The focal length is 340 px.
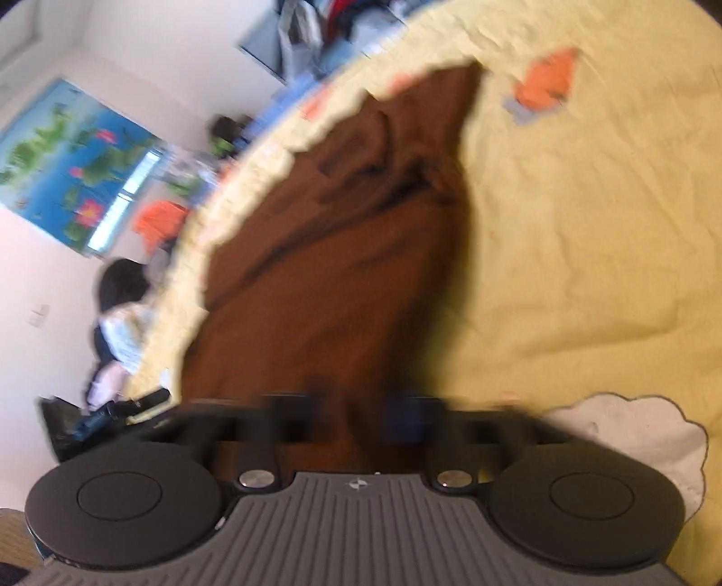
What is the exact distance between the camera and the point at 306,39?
144.5 cm

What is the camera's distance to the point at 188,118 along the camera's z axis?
253.7 cm

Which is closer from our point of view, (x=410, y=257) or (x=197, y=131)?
(x=410, y=257)

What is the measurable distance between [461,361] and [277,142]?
0.66 meters

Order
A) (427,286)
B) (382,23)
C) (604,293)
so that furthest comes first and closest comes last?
(382,23) > (427,286) > (604,293)

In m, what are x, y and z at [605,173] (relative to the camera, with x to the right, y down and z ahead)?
(0.121, -0.060, 0.127)

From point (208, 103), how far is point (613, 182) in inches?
130.79

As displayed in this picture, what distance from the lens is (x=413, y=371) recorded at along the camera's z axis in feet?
0.51

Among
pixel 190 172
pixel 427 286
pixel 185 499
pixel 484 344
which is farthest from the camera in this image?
pixel 190 172

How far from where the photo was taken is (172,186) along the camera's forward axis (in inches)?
89.63

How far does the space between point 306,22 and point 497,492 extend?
2.08 meters

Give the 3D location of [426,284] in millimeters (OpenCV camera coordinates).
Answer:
(34, -4, 175)

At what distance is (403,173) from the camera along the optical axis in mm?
231

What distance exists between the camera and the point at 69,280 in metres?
1.67

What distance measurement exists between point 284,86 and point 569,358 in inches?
115.53

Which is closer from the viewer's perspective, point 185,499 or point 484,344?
point 185,499

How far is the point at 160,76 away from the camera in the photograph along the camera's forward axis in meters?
2.18

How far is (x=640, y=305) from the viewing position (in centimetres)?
9.5

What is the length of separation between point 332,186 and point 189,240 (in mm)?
666

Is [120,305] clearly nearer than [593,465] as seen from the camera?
No

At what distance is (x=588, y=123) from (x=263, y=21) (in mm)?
2662

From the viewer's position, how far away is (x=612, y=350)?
9.8cm

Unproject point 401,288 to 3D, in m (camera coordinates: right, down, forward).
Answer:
(0.021, -0.002, 0.176)
